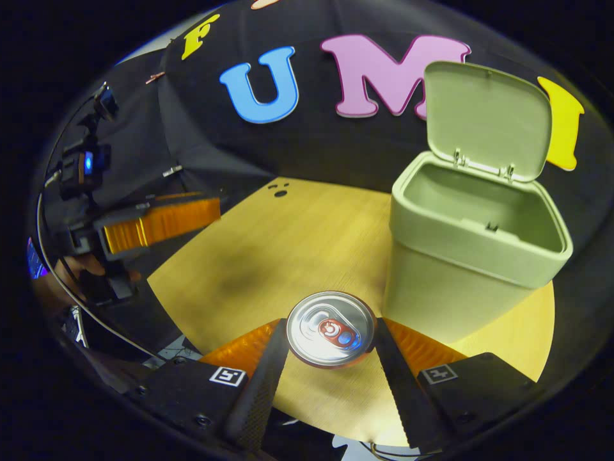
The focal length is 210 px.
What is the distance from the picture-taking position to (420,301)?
0.215 m

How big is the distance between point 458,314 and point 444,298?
0.140 ft

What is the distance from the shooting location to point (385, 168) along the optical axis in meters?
0.545

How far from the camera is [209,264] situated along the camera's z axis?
0.531m

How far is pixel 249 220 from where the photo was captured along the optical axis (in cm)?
67.0

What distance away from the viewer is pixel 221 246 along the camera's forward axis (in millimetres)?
588

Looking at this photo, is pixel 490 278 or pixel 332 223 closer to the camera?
pixel 490 278

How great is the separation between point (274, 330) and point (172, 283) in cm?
53.9

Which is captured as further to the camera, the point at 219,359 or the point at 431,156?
the point at 431,156

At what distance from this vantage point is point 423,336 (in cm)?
9.7

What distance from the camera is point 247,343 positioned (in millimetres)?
104

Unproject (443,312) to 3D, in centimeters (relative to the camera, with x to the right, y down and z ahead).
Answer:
(16.9, 11.8, 19.5)

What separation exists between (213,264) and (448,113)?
2.086 feet

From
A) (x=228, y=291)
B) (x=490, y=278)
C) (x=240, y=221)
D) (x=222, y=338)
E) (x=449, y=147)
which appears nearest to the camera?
(x=490, y=278)

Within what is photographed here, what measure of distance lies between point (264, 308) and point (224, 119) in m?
0.746

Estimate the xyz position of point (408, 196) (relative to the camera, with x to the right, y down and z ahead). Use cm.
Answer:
(11.0, -4.4, 20.3)

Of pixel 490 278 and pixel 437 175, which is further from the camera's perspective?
pixel 437 175

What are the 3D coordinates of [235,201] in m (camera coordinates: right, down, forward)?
(-0.316, -0.145, 0.857)

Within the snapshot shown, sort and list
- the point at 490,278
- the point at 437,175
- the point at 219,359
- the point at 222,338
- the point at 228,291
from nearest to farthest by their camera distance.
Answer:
1. the point at 219,359
2. the point at 490,278
3. the point at 437,175
4. the point at 222,338
5. the point at 228,291

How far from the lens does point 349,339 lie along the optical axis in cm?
11.2

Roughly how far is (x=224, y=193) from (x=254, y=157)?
0.824 feet

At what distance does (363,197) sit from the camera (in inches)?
25.64

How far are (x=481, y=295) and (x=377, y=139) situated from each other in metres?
0.483
